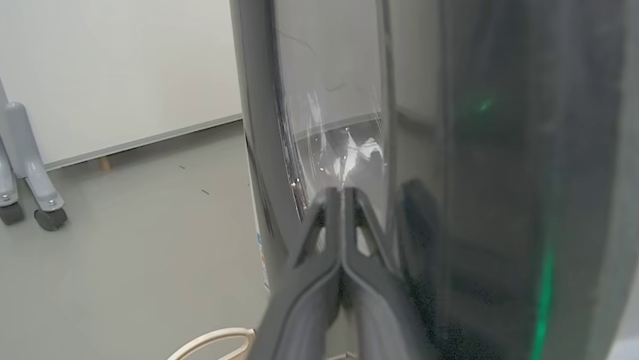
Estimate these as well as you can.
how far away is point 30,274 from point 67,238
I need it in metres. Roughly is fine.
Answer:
Best guess: 0.10 metres.
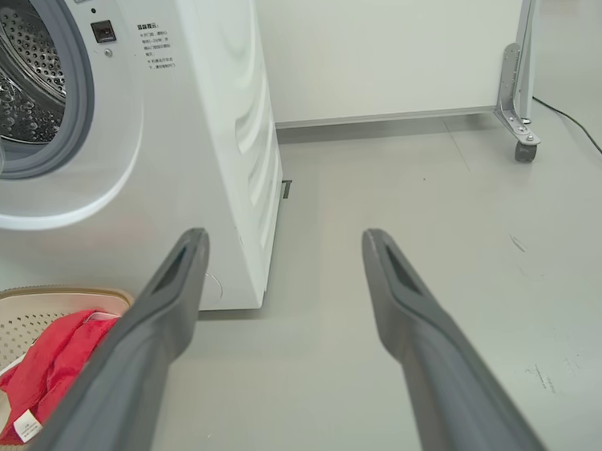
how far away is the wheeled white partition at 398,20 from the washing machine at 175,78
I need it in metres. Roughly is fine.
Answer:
Best guess: 0.65 metres.
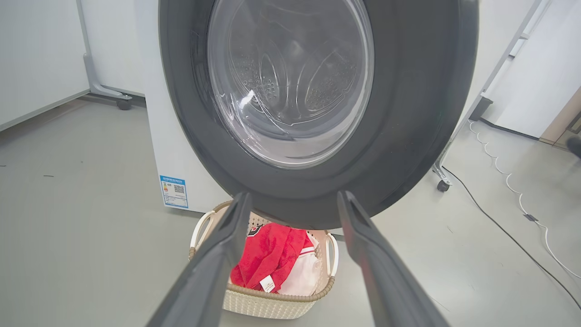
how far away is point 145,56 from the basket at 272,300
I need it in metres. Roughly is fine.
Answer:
Best guess: 0.48 metres.
